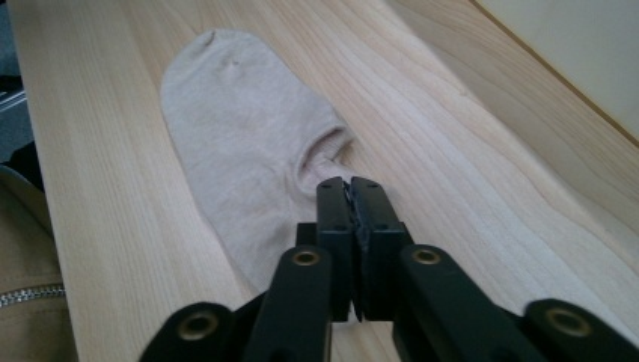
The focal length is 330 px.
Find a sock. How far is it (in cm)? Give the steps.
Location: (259, 134)
Endpoints: (195, 199), (304, 84)
Size in the image = sqrt((304 - 195)^2 + (199 - 84)^2) = 158 px
Real size ≈ 8.9 cm
Depth = focal length * real size / size in the image = 330 * 8.9 / 158 = 18.6 cm
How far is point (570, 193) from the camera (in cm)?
15.1
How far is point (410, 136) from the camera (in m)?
0.173
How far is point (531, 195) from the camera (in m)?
0.154
